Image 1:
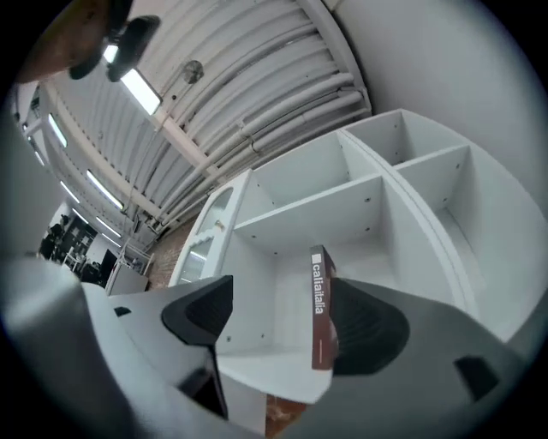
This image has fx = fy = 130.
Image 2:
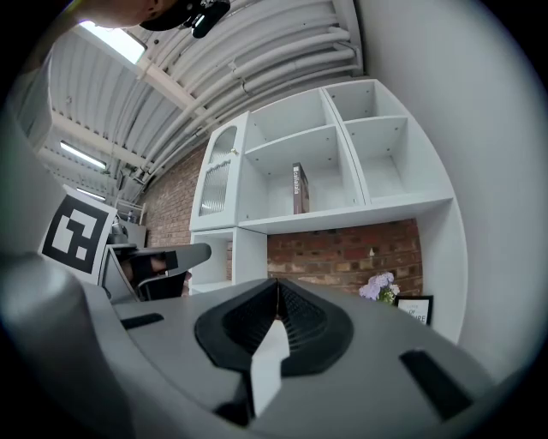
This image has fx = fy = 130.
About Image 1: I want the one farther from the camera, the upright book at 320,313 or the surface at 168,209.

The surface at 168,209

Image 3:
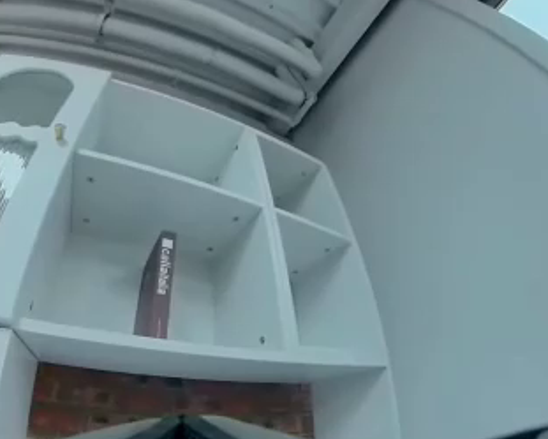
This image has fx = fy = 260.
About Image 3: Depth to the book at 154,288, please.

40.5 centimetres

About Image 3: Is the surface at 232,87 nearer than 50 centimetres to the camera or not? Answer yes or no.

No

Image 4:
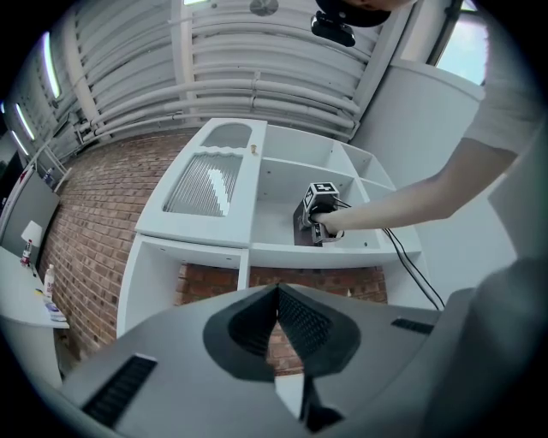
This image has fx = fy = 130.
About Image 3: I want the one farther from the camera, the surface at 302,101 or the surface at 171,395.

The surface at 302,101

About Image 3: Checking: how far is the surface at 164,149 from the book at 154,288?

49.3 centimetres

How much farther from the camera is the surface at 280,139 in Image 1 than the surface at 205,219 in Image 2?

52.2 centimetres

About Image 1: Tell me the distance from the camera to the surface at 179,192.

150.6 centimetres

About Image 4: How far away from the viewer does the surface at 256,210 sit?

59.7 centimetres

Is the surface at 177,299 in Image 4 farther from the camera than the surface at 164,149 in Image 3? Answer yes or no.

No

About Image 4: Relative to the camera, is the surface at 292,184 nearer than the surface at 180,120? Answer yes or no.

Yes

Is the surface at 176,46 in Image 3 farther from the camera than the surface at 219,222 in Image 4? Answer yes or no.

Yes

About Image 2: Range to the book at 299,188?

46.3 centimetres

